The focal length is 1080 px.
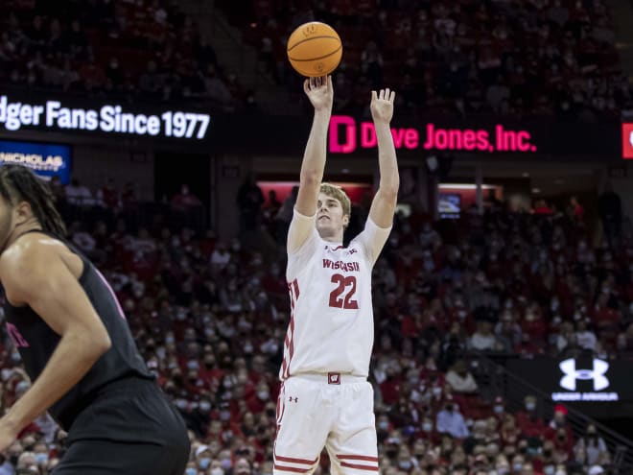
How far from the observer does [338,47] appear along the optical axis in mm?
7621

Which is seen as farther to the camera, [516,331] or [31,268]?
[516,331]

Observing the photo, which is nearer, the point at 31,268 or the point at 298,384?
the point at 31,268

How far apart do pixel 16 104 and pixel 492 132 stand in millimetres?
11352

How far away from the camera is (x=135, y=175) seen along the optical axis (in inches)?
1072

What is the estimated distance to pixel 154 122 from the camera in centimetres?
2373

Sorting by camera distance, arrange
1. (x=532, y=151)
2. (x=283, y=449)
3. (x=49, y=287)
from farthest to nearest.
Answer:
1. (x=532, y=151)
2. (x=283, y=449)
3. (x=49, y=287)

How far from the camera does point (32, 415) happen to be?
356cm

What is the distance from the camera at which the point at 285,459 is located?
250 inches

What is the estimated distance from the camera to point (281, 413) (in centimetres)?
650

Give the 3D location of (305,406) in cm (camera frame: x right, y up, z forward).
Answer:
(-6, -99, 635)

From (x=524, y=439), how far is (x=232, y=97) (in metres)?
11.4

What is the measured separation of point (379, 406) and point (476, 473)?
259 centimetres

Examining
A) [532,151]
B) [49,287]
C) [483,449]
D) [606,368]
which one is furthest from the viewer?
[532,151]

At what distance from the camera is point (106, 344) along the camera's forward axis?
3648 mm

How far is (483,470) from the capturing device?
16578mm

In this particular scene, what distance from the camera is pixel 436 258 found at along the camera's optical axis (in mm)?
25141

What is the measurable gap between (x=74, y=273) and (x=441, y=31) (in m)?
25.9

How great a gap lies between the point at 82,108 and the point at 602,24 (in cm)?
1559

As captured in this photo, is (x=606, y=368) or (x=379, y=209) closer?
(x=379, y=209)

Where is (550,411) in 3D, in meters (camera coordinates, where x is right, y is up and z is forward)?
(4.67, -3.47, 21.59)

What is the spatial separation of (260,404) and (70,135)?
1001 centimetres

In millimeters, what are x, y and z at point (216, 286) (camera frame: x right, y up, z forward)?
(-2065, -1008, 22266)
